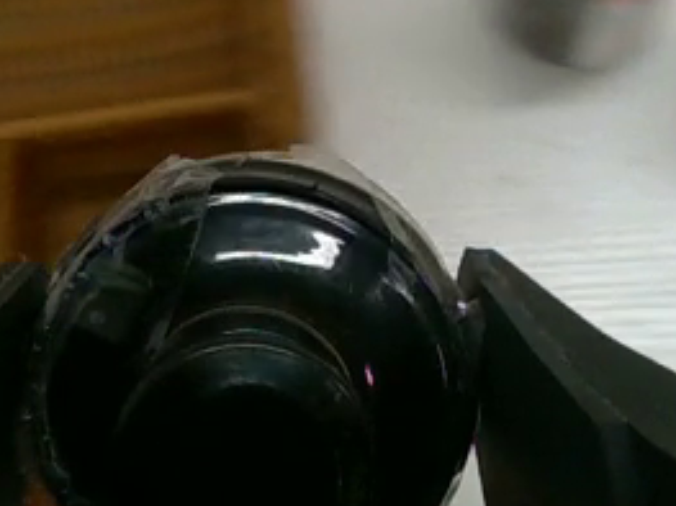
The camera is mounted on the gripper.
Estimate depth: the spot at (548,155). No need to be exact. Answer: ~358 millimeters
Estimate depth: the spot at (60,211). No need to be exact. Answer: ~357 millimeters
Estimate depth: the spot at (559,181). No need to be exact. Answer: ~355 millimeters
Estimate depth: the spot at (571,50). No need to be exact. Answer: ~346 millimeters
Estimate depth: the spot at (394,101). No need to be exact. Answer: ~368 millimeters
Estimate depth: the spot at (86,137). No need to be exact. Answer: ~320 millimeters
